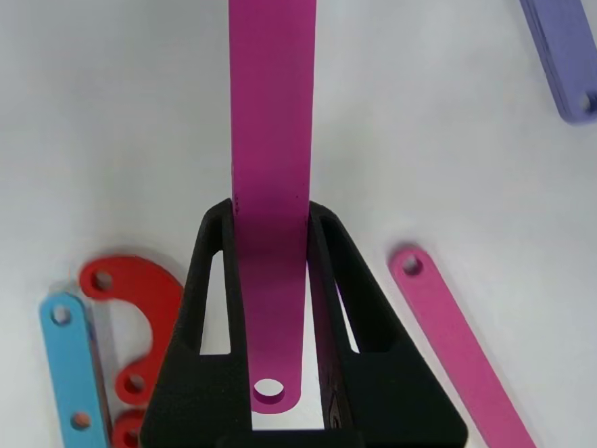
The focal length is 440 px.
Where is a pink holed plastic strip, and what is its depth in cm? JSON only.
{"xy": [419, 280], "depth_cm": 19.3}
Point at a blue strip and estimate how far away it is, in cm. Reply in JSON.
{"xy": [67, 333], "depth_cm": 19.5}
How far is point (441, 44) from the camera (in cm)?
18.6
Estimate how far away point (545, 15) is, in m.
0.177
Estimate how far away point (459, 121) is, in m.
0.190
